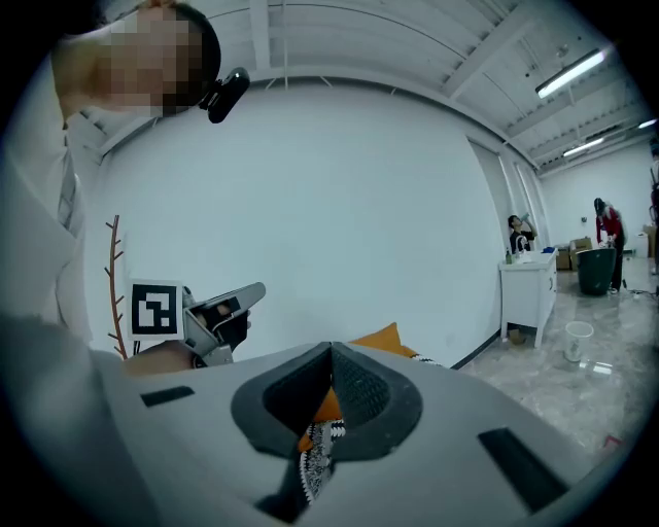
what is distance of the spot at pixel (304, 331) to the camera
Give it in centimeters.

Approximately 81.4 cm

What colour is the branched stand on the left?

The branched stand is reddish brown.

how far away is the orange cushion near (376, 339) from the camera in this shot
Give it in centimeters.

Approximately 68.8 cm

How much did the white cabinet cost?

I can't tell the white cabinet's price from the photo.

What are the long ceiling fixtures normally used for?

They are normally used to light up the room.

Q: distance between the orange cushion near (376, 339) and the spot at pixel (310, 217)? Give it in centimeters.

Approximately 72.4 cm

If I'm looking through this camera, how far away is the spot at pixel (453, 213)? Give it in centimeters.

Approximately 103.9 cm

